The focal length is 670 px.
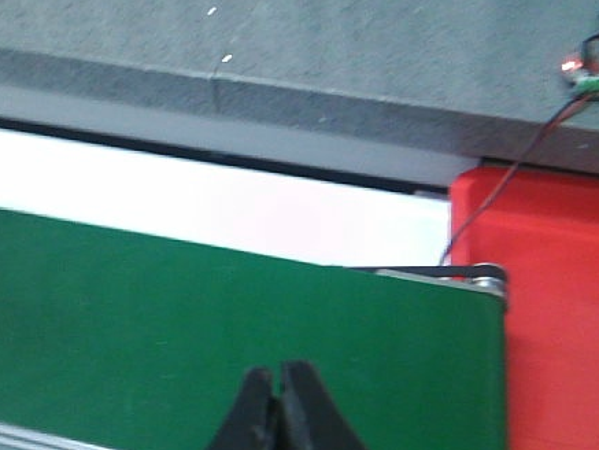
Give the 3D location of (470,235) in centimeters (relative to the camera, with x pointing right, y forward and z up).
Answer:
(12.9, 51.5, -0.8)

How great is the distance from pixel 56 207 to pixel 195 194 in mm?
115

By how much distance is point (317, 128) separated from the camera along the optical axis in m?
0.55

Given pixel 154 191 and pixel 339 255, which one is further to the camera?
pixel 154 191

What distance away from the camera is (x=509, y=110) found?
51.2 cm

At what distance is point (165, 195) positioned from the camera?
573 millimetres

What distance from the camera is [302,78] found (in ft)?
1.75

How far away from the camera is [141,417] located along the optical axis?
0.34 metres

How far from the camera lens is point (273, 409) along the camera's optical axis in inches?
3.74

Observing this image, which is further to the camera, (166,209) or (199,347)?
(166,209)

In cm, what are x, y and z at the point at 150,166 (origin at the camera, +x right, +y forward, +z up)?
(-13.4, 60.1, 5.2)

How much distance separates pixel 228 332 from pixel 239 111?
231mm

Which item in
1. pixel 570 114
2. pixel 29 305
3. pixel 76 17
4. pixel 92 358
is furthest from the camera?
pixel 76 17

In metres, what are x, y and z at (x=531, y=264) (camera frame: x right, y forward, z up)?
(0.177, 0.526, -0.030)

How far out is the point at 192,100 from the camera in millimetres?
555

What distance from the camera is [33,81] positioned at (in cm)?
57.9

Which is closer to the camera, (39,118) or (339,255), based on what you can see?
(339,255)

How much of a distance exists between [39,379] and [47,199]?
0.25 metres

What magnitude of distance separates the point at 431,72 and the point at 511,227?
0.14m

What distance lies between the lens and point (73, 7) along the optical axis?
61.2 cm

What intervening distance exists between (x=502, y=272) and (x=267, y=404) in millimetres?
352

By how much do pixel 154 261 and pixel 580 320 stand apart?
30.0cm

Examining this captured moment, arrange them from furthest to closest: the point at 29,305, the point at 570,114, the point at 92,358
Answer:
the point at 570,114, the point at 29,305, the point at 92,358
